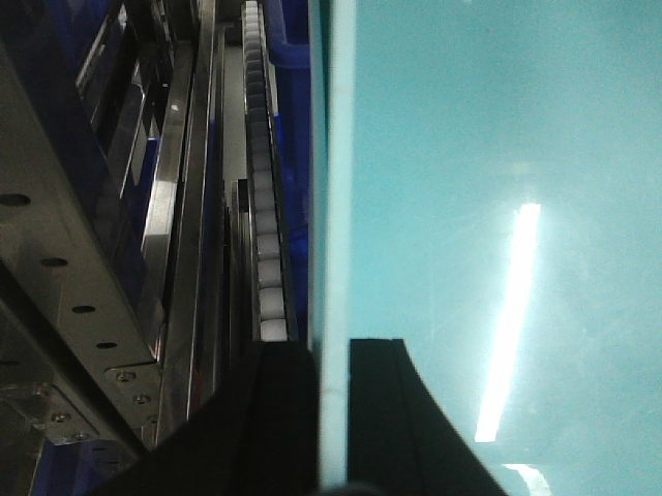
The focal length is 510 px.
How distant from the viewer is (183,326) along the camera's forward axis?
0.41 metres

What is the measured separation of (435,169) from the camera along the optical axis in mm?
197

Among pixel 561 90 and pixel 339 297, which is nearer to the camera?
pixel 339 297

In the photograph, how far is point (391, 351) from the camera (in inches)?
3.79

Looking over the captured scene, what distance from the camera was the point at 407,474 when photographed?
0.224 ft

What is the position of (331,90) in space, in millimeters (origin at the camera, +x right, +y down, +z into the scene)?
(2, -26, 100)

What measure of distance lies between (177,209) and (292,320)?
0.488 ft

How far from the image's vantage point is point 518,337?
0.631 ft

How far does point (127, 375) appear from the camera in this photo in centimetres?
38.5

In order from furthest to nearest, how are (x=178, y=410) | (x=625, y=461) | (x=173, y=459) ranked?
1. (x=178, y=410)
2. (x=625, y=461)
3. (x=173, y=459)

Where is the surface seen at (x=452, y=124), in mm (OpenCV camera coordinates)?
(52, -40, 200)

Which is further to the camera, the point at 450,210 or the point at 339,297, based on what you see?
the point at 450,210

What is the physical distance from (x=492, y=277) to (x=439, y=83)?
78 mm

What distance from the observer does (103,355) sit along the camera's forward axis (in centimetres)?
35.4

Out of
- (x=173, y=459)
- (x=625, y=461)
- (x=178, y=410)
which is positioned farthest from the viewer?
(x=178, y=410)

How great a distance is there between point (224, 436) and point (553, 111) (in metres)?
0.18

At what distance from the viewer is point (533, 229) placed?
19.4 centimetres

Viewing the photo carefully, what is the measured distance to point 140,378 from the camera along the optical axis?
1.279ft

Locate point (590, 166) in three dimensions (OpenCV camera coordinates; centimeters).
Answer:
(10.4, -2.3, 19.9)

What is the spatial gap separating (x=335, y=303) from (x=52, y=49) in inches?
7.01

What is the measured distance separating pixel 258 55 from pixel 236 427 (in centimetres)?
83.2

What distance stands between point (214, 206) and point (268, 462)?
453mm
